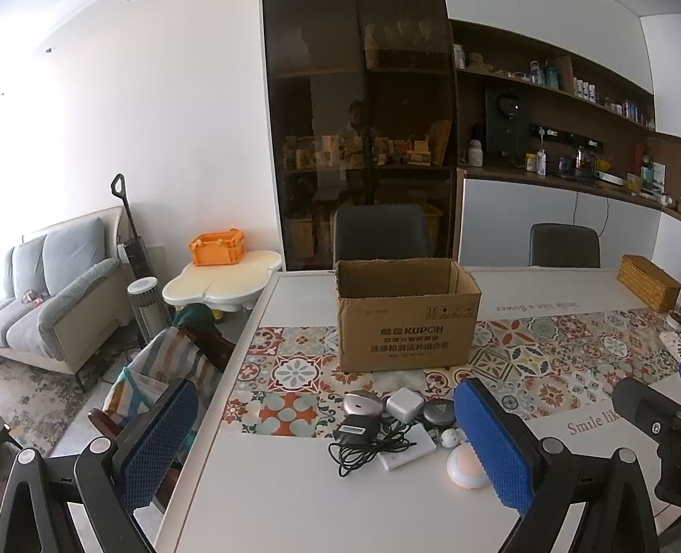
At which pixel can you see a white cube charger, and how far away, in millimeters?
[404,402], 425 millimeters

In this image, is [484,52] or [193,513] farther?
[484,52]

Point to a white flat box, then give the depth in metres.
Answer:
(420, 453), 0.354 metres

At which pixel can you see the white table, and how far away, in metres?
(304, 529), 0.274 metres

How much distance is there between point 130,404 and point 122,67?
222.0 centimetres

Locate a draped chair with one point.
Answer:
[163, 367]

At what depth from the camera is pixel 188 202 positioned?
176.2 centimetres

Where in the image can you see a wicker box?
[648, 282]

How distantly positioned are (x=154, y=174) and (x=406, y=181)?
1.554 m

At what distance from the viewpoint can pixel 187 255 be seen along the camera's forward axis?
190.5cm

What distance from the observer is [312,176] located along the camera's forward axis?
4.687 ft

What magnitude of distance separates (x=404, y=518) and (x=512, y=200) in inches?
53.36

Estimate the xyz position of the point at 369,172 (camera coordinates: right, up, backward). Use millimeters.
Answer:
(139, 486, -1395)

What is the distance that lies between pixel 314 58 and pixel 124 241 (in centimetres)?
160.1

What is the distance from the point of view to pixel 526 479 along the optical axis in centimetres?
5.5

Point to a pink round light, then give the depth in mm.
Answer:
(464, 466), 311 mm

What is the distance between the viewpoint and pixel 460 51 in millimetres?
1185

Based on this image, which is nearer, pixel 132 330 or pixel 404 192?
pixel 404 192

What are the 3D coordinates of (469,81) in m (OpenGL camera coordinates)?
(0.716, 1.075, -1.351)

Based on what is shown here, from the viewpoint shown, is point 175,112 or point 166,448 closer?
point 166,448

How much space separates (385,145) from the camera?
1.484 metres

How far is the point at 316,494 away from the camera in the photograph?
321mm

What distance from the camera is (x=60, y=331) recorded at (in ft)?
3.729
